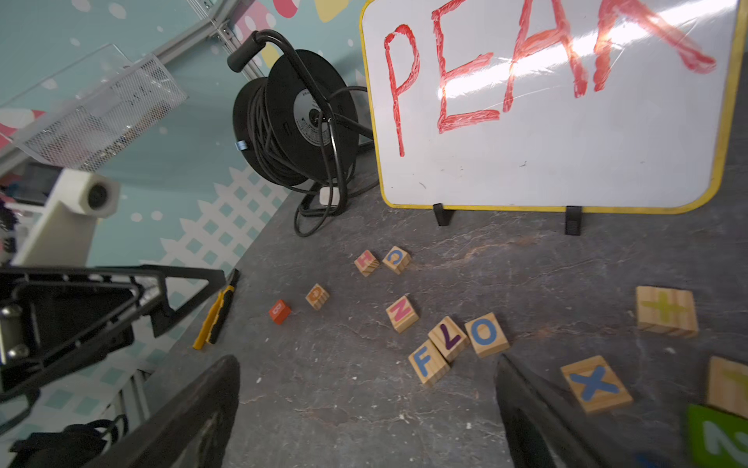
Would a gripper moving from the orange-A wooden cube @ [279, 312] to the block @ [598, 389] need to go rightward in the frame?
yes
Scanning the image like a line of English text, which would you come to first, the orange-A wooden cube @ [279, 312] or the block @ [598, 389]?
the orange-A wooden cube
Assuming x increases rightward, does the whiteboard @ [621, 145] have a smaller x-coordinate than the image's centre pixel?
no
